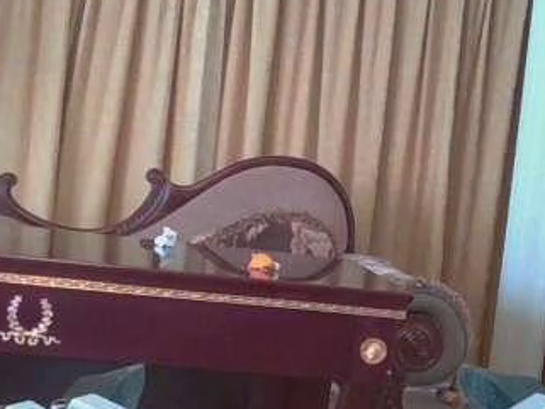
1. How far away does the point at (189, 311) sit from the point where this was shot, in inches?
40 inches.
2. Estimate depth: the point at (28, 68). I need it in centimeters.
It's 305 centimeters away.
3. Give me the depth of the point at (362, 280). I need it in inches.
45 inches, roughly.
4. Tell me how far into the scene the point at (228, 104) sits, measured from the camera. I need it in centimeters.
Its depth is about 319 centimeters.
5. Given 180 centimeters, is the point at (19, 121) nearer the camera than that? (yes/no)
No.
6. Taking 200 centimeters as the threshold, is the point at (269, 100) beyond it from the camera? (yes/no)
Yes.
